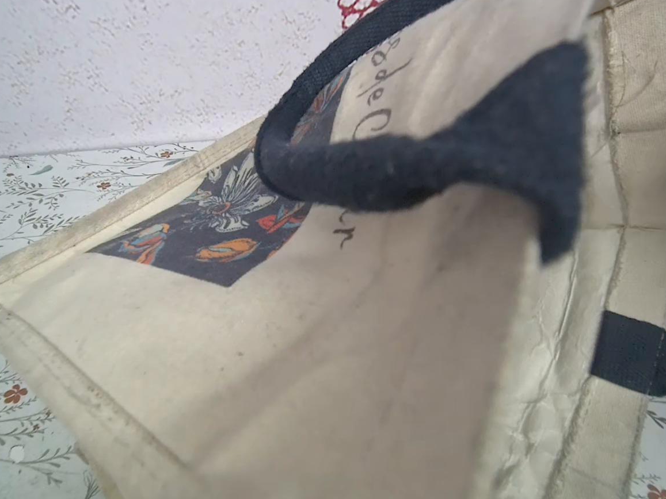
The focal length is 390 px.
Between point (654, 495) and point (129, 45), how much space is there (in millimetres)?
611

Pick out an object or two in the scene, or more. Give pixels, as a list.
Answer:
- cloth [342, 379]

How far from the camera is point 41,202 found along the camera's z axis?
386 mm

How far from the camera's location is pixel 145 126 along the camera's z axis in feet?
1.684

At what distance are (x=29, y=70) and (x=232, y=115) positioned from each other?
0.858 feet

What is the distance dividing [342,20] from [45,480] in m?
0.550

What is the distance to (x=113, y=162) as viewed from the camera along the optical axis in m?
0.453

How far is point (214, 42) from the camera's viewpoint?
18.91 inches

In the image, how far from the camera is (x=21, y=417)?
0.751 feet

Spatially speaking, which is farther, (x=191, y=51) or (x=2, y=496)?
(x=191, y=51)

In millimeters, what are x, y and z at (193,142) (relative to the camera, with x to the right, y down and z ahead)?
(-195, -138, 508)

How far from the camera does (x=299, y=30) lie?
19.93 inches

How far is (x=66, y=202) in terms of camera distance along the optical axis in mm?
392

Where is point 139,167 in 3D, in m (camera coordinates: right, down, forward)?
(-0.245, -0.098, 0.452)

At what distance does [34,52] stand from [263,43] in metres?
0.285

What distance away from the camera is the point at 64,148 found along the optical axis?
491 mm
